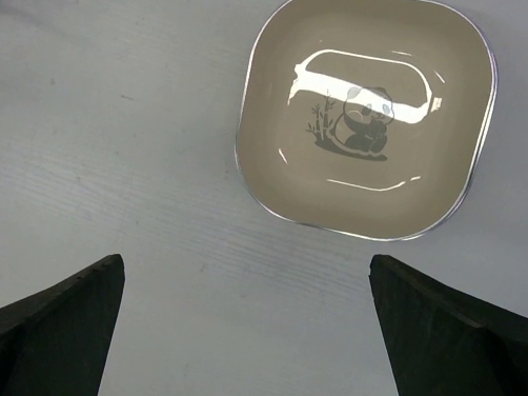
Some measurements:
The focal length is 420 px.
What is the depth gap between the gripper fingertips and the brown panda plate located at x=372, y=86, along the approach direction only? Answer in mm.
Approximately 159 mm.
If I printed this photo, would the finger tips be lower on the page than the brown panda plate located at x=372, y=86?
Yes.
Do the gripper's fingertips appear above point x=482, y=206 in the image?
No.
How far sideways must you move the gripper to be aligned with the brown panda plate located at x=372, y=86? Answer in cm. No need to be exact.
9 cm right.
